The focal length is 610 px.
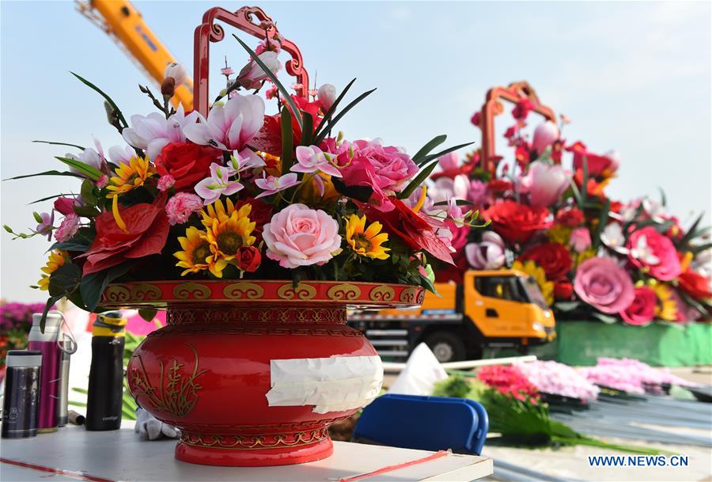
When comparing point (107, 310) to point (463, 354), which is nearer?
point (107, 310)

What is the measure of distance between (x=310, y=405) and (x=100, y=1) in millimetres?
8712

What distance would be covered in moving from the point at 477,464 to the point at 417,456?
11cm

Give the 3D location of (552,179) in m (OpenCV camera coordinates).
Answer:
(2.14, -0.67, 6.68)

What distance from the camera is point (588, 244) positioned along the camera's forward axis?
6.64 m

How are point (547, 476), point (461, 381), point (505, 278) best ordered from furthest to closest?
point (505, 278)
point (461, 381)
point (547, 476)

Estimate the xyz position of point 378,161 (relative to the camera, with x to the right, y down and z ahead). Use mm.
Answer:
(34, -118, 915)

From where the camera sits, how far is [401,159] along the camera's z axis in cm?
93

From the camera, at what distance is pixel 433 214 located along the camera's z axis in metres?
1.03

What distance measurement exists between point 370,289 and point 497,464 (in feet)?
8.01

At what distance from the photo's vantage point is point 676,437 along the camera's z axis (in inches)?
134

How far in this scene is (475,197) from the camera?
695 centimetres

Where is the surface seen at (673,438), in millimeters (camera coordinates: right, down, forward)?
(1751, 1090, 3387)

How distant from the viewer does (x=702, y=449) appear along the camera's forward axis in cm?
330

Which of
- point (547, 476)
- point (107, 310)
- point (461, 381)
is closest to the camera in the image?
point (107, 310)

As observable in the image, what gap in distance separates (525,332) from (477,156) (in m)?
2.42

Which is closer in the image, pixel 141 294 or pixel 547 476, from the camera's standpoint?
pixel 141 294

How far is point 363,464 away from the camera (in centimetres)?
97

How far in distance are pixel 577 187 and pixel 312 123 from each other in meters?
6.87

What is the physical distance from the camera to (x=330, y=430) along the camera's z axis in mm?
3221

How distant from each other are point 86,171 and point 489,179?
6.59m

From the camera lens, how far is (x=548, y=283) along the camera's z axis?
264 inches
